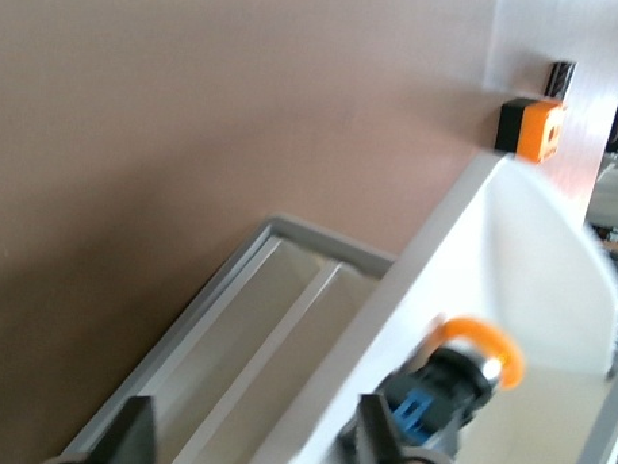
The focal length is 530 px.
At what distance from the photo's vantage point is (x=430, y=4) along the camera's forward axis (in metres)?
0.54

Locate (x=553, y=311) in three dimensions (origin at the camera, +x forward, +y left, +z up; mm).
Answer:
(364, -167, -54)

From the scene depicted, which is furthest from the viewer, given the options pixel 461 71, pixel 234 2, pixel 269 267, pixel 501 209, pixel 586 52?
pixel 586 52

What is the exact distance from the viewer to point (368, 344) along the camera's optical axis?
0.711ft

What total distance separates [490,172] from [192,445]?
0.25 metres

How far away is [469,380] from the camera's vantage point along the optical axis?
263 mm

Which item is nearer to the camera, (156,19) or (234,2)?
(156,19)

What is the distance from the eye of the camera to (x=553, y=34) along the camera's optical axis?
834 millimetres

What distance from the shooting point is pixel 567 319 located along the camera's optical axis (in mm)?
368

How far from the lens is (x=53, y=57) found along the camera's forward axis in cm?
28.0

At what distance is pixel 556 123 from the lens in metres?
0.78

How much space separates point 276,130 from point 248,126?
1.29 inches

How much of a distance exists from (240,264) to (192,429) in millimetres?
132

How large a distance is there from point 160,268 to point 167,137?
99mm

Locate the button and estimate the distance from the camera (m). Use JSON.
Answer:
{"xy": [449, 378], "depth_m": 0.262}

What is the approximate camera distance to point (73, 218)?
1.056 ft

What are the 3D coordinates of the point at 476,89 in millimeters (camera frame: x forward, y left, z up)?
(692, -220, 187)

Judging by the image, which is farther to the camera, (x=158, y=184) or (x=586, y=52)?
(x=586, y=52)
